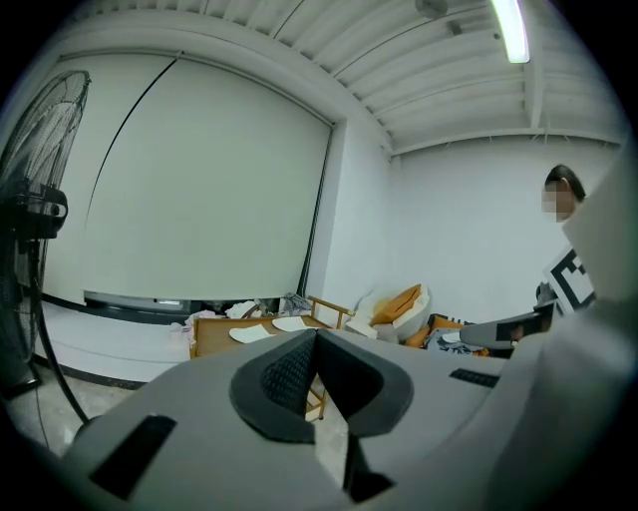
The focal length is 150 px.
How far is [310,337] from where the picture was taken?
94 millimetres

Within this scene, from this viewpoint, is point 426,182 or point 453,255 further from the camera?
point 426,182

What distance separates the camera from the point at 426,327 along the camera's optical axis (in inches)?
46.19

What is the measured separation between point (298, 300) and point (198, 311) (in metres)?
0.767

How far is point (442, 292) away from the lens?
1.347 metres

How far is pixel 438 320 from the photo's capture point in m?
1.212

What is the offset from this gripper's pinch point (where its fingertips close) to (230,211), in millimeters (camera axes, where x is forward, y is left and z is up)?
(835, 590, 374)

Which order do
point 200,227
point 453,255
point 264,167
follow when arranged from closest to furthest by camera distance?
1. point 200,227
2. point 264,167
3. point 453,255

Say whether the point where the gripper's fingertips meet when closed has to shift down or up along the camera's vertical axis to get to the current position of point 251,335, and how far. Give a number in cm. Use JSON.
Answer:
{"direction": "down", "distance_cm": 28.2}

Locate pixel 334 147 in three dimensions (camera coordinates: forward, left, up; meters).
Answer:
(1.358, -0.209, 1.149)

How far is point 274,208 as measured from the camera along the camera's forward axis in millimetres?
1155

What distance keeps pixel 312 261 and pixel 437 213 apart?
157.4 centimetres

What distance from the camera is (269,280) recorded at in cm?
122.1

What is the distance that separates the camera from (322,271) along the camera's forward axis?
1267 millimetres

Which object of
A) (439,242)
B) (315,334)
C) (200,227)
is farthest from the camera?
(439,242)

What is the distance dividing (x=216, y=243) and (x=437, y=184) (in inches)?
93.55

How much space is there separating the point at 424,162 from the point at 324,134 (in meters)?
1.373

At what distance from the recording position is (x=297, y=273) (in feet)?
4.602

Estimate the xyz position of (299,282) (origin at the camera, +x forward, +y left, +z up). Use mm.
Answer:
(1435, 144, -252)

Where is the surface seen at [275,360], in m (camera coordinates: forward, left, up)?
(0.065, 0.019, -0.051)

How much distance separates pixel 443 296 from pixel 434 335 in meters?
0.536

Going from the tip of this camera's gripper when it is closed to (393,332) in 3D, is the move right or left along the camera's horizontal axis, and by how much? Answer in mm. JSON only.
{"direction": "right", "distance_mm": 597}

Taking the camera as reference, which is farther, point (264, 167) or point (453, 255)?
point (453, 255)

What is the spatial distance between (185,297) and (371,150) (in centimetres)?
232.7

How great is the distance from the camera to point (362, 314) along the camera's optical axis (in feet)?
4.699

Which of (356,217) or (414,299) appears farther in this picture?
(356,217)

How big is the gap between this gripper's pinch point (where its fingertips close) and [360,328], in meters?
1.216
